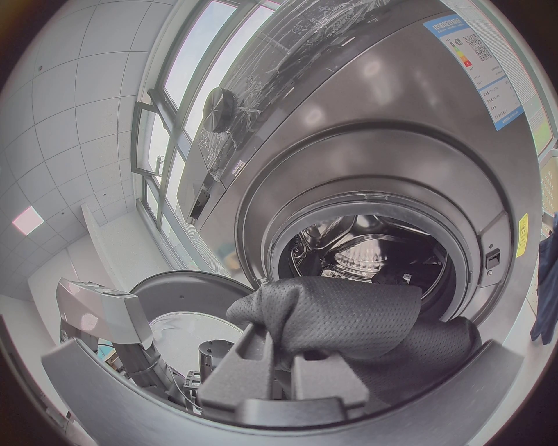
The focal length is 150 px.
Tell which is farther away: the spot at <163, 246> or the spot at <171, 156>.
the spot at <163, 246>
Figure out whether the spot at <163, 119> or the spot at <261, 204> is nearer the camera.
the spot at <261, 204>
Which would the camera see as farther away: the spot at <281, 208> or the spot at <295, 102>?
the spot at <281, 208>
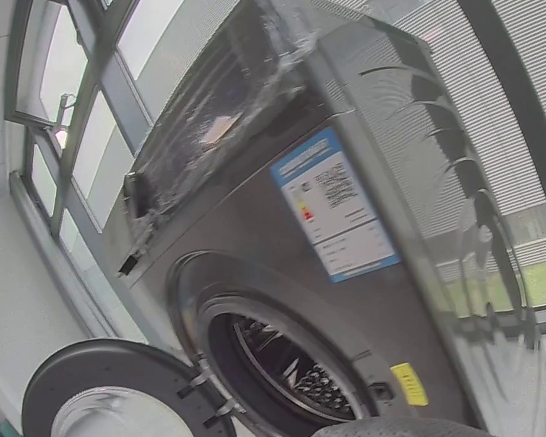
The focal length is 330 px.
Tell which is farther away: the spot at <86, 290> or the spot at <259, 398>.
the spot at <86, 290>
Figure out whether the spot at <388, 365> or the spot at <96, 273> is nearer the camera.
the spot at <388, 365>
Which would the camera see as farther away: the spot at <449, 392> or the spot at <187, 28>?
the spot at <187, 28>
